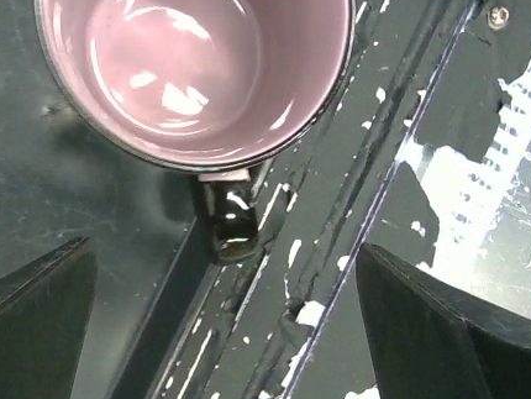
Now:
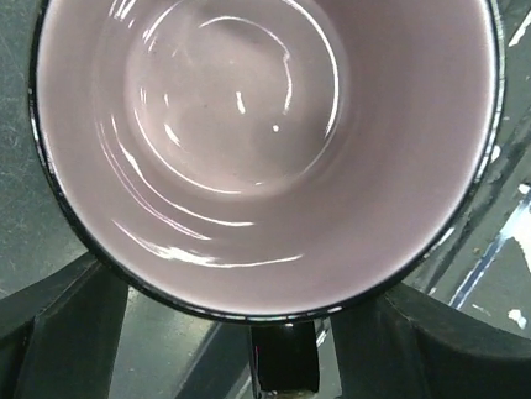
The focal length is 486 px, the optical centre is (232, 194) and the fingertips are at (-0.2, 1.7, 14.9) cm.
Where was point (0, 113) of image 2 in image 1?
out of view
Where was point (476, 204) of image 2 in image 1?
[373, 138]
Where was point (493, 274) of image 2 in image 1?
[394, 193]
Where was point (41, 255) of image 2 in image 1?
[19, 204]
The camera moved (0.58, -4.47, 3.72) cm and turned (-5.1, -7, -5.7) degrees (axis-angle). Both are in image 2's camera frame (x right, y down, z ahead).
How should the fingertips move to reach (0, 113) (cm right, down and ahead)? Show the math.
In image 1: out of view, so can't triangulate
Depth ≈ 16.5 cm
Right of the camera = (x − centre x) × depth / focal length = (0 − 232) × 16.5 / 486 = -7.9 cm
Down from the camera = (y − centre y) × depth / focal length = (113 − 194) × 16.5 / 486 = -2.8 cm
From the fingertips = (right, down, depth) − fingertips = (-7.9, -2.8, 16.5) − (-0.2, 1.7, 14.9) = (-7.7, -4.5, 1.6) cm
Between the fingers? no
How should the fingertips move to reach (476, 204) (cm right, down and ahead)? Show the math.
In image 1: (373, 138)
Lens distortion: small
With the camera's turn undone = (373, 138) rotated by (5.1, 7, 5.7) degrees = (450, 108)
Parallax in y = 108 − 204 = -96 px
Pixels from centre = 108 − 194 = -86 px
Depth = (focal length × move down − pixels from centre × move ahead) / parallax = (486 × (-4.47) − (-86) × 3.72) / (-96) = (-2172.42 − (-319.92)) / (-96) = -1852.5 / (-96) = 19.3 cm
Right of the camera = (x − centre x) × depth / focal length = (476 − 232) × 19.3 / 486 = 9.7 cm
Down from the camera = (y − centre y) × depth / focal length = (204 − 194) × 19.3 / 486 = 0.4 cm
From the fingertips = (right, down, depth) − fingertips = (9.7, 0.4, 19.3) − (-0.2, 1.7, 14.9) = (9.9, -1.3, 4.4) cm
Between the fingers? no
